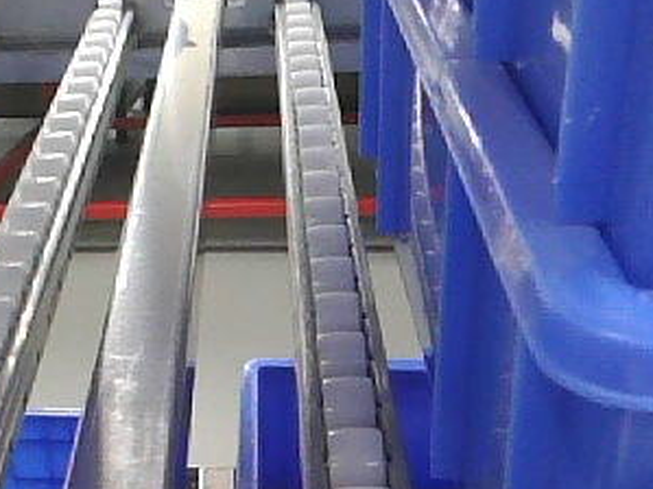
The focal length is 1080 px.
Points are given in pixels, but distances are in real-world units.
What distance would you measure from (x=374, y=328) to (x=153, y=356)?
0.136 metres

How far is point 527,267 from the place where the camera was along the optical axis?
0.716ft

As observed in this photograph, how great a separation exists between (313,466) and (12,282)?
8.19 inches

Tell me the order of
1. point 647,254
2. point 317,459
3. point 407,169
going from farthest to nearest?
point 407,169
point 317,459
point 647,254

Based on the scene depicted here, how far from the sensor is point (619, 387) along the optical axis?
0.644ft

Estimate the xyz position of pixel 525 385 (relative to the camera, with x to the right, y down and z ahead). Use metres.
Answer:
(0.045, 0.032, 0.251)

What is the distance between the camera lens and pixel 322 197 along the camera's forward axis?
69.6cm

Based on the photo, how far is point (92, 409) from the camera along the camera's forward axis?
427 millimetres

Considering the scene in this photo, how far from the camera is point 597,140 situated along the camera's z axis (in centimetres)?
22.4

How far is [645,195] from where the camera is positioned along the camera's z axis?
212 mm

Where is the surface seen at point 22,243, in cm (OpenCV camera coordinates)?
(-17.7, -0.1, 61.4)

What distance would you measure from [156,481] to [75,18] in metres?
0.789

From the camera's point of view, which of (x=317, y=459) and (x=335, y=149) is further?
(x=335, y=149)

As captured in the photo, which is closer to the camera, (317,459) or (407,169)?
(317,459)

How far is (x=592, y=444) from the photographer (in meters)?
0.234

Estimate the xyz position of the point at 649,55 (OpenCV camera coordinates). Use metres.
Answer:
(0.060, -0.035, 0.214)

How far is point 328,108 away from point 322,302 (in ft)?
0.972

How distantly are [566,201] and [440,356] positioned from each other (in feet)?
0.508

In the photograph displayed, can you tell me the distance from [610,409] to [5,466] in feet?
1.070

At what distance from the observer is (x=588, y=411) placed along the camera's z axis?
23.7 cm

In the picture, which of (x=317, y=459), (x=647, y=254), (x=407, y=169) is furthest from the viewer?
(x=407, y=169)

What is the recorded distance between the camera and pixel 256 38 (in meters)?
1.084
